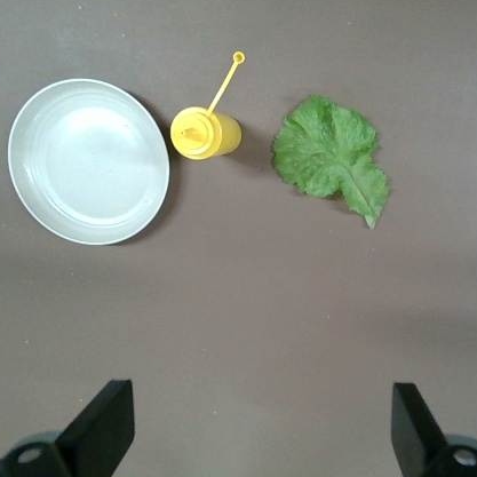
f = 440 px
Suppose a bug flipped the camera feed horizontally. Would the yellow squeeze bottle at [205, 133] then show up to the right or left of the green lettuce leaf?
Options: right | left
-> right
Wedging a spacer between the yellow squeeze bottle at [205, 133] and the green lettuce leaf, should it be placed just left or right of the yellow squeeze bottle at [205, 133] in the image?
Options: right | left
-> right
